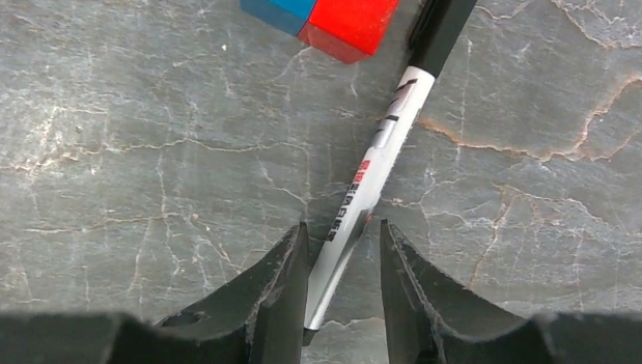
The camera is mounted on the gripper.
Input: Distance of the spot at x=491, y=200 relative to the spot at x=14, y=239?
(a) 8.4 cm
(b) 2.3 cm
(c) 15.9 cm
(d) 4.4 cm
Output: (c) 15.9 cm
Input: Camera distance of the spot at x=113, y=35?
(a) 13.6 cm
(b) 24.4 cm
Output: (a) 13.6 cm
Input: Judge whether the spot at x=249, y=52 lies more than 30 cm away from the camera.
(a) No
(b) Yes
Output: (a) No
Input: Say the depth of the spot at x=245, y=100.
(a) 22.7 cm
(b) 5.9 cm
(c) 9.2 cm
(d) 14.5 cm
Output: (d) 14.5 cm
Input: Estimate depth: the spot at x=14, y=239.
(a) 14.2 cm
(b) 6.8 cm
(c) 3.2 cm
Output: (a) 14.2 cm
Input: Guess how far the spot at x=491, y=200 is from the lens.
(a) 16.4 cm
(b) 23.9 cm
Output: (a) 16.4 cm
